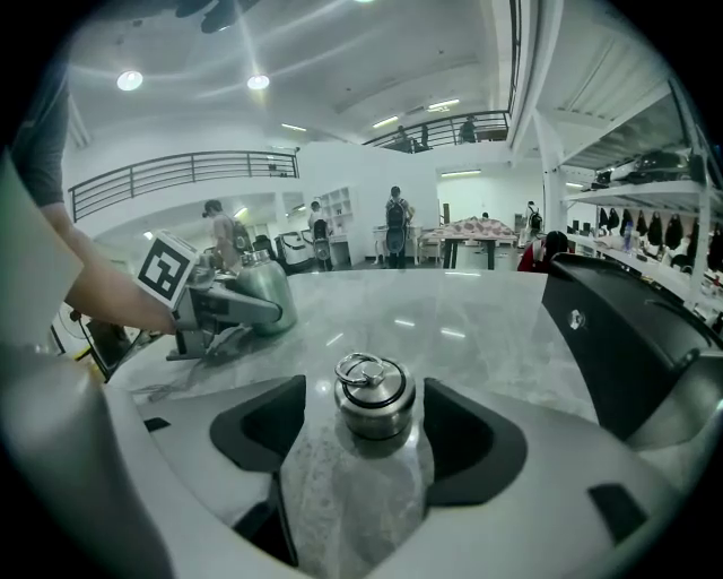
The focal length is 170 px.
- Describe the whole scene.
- A gripper is held over a shiny, pale table in a large white room, with a small metallic object with a ring on top between its jaws. To the left, an arm is next to another gripping device with a black-and-white square marker, which is at a greenish bottle. Several people, some wearing backpacks, are in the background, and there are shelves on the right and a railed upper level above.
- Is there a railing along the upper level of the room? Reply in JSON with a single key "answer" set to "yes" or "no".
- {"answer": "yes"}
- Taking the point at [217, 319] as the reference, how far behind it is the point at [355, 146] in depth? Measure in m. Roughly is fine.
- 3.2 meters more distance.
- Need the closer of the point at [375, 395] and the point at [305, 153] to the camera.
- The closer one is the point at [375, 395].
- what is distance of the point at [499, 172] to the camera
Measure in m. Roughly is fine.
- About 3.8 meters from the camera.
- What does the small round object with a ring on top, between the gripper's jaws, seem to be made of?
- It seems to be made of shiny metal, probably stainless steel.
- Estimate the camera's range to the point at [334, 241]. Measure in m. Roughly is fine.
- I'd say 4.4 meters.
